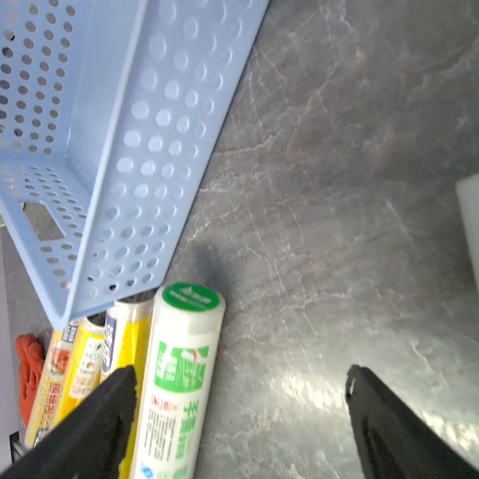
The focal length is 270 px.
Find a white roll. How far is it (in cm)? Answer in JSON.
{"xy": [187, 320], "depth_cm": 16.3}
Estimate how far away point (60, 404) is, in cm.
27.8
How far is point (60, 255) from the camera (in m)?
0.22
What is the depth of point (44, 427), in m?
0.32
